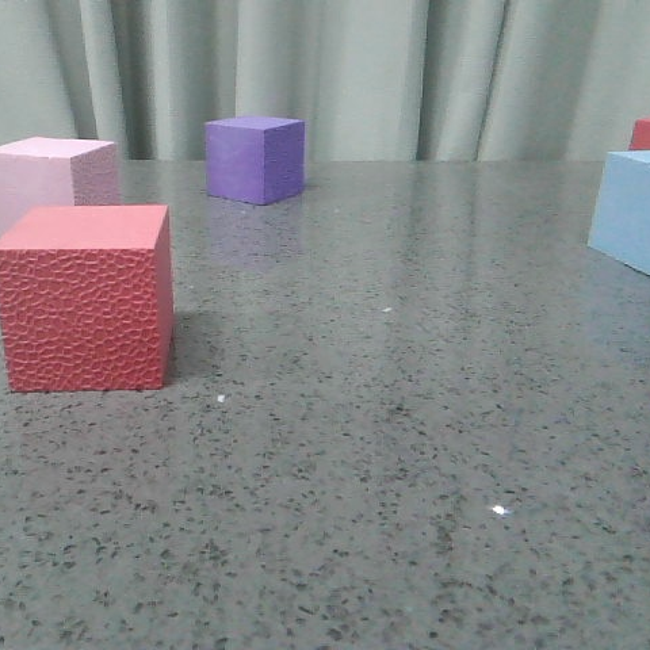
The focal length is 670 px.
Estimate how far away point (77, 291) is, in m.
0.249
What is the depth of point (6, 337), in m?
0.256
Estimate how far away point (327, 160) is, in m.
0.734
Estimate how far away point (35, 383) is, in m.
0.263
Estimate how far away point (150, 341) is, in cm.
25.9
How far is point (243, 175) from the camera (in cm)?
53.0
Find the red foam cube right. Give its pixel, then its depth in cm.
(646, 134), 54.5 cm
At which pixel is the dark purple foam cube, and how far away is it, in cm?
(259, 161), 51.8 cm
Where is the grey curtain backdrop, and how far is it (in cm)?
(366, 80), 67.6 cm
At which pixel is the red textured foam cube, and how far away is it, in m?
(85, 293), 0.250 m
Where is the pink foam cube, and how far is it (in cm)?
(41, 172), 41.0 cm
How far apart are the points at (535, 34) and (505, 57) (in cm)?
3.4
